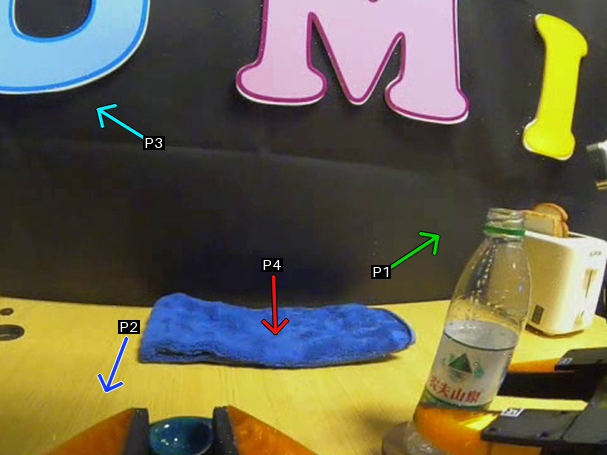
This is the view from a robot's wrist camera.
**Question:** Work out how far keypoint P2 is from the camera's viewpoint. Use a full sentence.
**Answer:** In camera coordinates, keypoint P2 has a depth of 35 centimeters.

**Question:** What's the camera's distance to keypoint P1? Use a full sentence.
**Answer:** From the viewpoint of this photo, keypoint P1 is 66 centimeters away.

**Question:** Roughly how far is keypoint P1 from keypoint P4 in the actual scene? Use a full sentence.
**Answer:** Taking depth into account, keypoint P1 and keypoint P4 are 32 centimeters apart.

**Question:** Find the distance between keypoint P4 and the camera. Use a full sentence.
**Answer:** From the lens, keypoint P4 is about 53 centimeters away.

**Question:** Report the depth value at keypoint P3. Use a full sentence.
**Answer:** From where the picture was taken, keypoint P3 is about 44 centimeters away.

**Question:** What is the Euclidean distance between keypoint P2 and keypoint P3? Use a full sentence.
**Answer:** The distance of keypoint P2 from keypoint P3 is about 38 centimeters.

